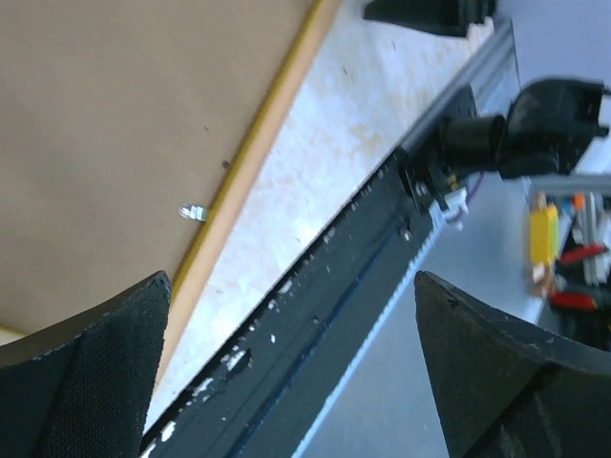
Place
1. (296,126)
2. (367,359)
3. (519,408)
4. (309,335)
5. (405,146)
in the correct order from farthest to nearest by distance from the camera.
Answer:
1. (405,146)
2. (367,359)
3. (309,335)
4. (296,126)
5. (519,408)

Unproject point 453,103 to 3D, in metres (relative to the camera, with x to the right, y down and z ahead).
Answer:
(0.180, -0.152, 0.504)

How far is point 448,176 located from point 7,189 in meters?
0.428

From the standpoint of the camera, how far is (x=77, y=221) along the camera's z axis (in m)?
0.201

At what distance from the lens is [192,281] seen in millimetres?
246

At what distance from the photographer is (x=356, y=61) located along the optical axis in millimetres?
365

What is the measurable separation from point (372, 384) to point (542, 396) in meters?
0.366

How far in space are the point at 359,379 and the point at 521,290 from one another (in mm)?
534

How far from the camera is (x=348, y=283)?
1.233ft

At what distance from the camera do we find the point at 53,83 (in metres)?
0.189

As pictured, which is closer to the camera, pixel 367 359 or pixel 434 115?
pixel 367 359

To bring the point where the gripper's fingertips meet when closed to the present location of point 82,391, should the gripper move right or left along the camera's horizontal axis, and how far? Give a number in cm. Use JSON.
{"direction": "left", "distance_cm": 4.2}

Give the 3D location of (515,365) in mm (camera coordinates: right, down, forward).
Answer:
(42, 27, 83)

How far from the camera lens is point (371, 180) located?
398 mm

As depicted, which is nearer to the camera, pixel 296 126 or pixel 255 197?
pixel 255 197

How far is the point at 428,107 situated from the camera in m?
0.473

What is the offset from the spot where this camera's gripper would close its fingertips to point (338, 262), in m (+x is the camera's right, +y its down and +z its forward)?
(0.033, 0.010, 0.214)

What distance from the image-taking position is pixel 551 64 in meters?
0.658

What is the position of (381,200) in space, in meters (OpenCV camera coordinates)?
(0.074, -0.028, 0.407)

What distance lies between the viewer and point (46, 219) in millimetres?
190

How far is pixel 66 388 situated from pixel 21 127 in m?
0.153

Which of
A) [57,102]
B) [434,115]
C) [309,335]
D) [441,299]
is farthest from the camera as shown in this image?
[434,115]

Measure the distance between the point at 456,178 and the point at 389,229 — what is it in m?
0.127

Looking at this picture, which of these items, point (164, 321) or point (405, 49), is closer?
point (164, 321)

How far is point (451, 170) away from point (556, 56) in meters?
0.347

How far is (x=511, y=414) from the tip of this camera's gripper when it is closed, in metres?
0.082

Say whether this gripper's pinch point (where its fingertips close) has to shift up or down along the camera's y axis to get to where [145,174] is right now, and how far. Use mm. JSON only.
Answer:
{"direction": "up", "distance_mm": 50}
